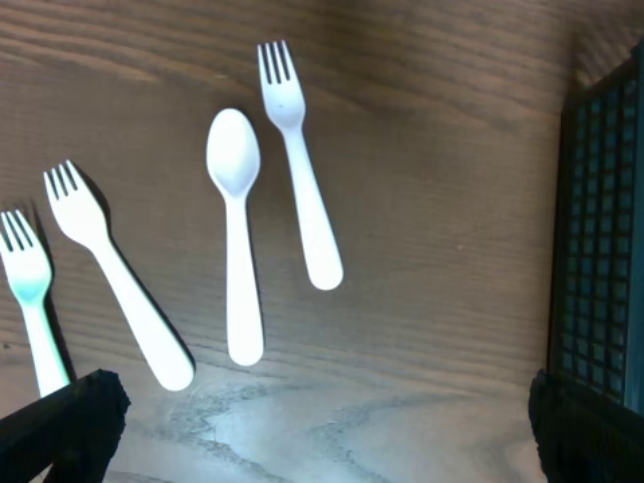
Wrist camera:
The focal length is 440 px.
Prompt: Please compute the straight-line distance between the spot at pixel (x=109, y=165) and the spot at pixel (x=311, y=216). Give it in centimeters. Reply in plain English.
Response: My estimate is 13.3 cm.

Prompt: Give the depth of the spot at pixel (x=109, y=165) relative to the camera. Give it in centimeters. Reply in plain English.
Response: 27.6 cm.

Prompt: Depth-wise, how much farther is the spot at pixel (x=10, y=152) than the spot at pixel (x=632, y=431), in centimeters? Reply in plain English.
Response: About 20.7 cm further away.

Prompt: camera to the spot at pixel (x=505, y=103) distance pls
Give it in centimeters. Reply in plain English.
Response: It's 29.8 cm away.

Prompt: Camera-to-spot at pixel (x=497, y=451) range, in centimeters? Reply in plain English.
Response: Around 29.2 cm.

